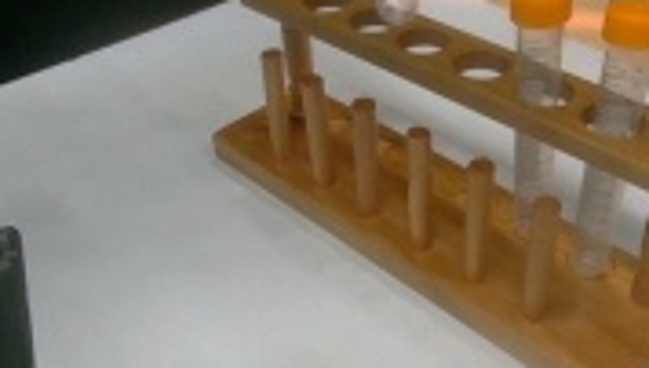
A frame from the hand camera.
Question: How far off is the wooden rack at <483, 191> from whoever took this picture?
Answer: 0.291 meters.

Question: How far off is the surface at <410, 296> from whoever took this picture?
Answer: 0.337 meters.

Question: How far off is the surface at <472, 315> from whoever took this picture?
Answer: 0.315 meters.

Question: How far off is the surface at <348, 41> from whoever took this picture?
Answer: 0.349 meters.

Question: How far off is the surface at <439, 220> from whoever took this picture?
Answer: 0.352 meters.

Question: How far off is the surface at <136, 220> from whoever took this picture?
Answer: 0.390 meters.

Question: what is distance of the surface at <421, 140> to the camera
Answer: 0.305 meters.

